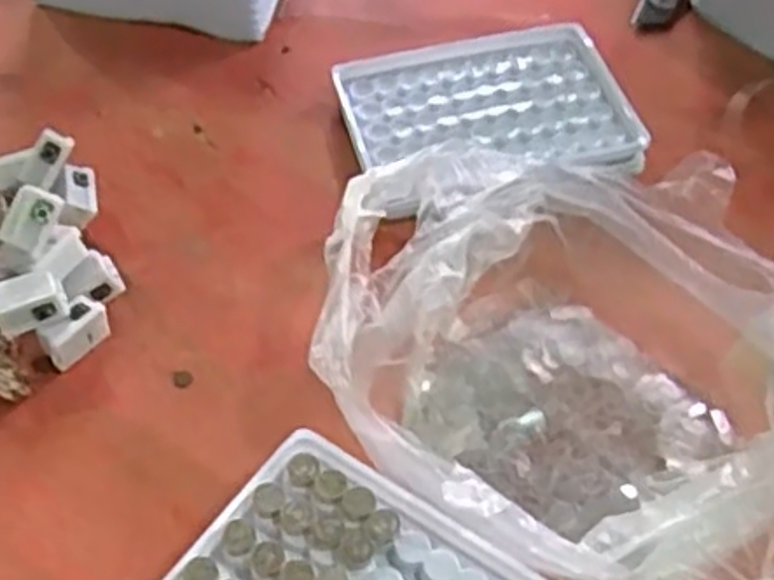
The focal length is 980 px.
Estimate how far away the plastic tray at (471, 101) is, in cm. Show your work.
Opposite edges: (337, 97), (628, 99)
Physical size ≈ 14.0 cm
Apparent size = √((628 - 337)² + (99 - 97)²) = 291 px
Depth = focal length · physical size / apparent size = 980 · 14.0 / 291 = 47.1 cm
